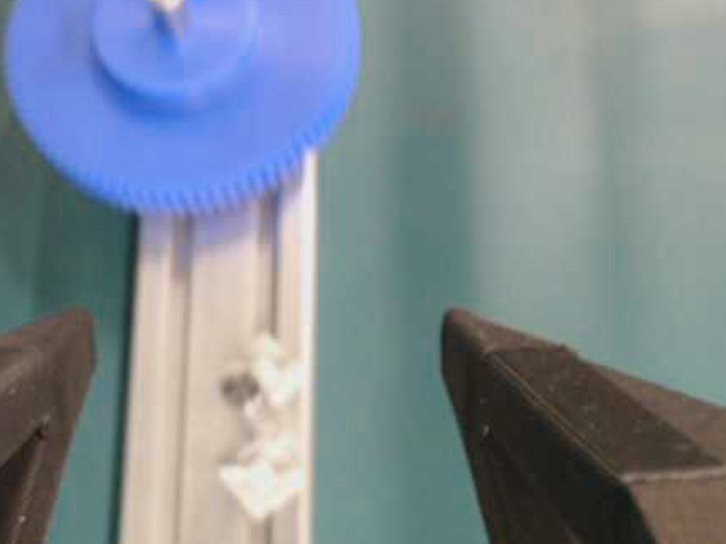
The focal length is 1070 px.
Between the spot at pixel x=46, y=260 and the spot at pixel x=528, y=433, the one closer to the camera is the spot at pixel x=528, y=433.
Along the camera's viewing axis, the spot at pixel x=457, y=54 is 430 millimeters out.
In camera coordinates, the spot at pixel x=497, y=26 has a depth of 434 millimeters.
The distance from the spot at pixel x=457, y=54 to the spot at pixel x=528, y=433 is 323 millimeters.
